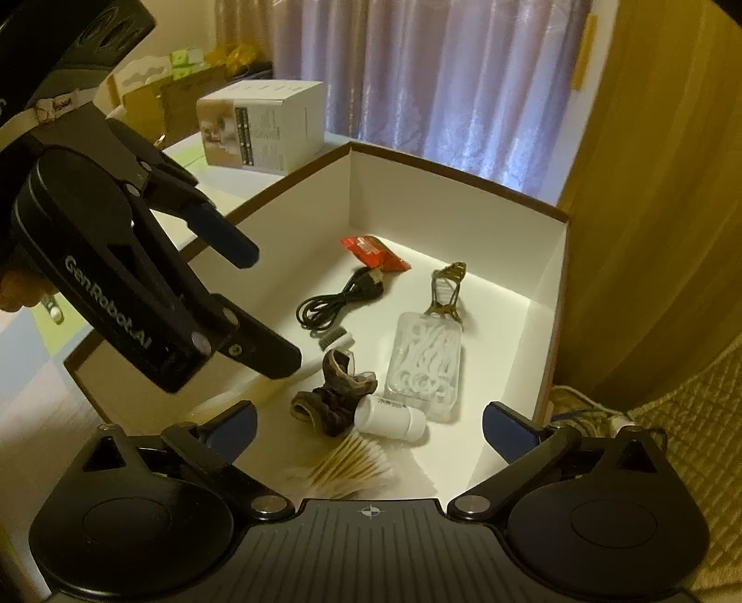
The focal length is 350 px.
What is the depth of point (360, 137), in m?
1.473
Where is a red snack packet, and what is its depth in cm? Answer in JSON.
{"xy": [373, 250], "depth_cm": 34.4}
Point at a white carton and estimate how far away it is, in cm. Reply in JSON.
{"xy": [264, 125], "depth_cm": 45.5}
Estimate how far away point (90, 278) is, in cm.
7.0
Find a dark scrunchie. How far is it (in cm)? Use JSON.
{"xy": [334, 394], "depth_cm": 24.7}
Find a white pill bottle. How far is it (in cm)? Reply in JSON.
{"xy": [390, 417], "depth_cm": 23.9}
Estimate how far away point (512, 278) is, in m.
0.360
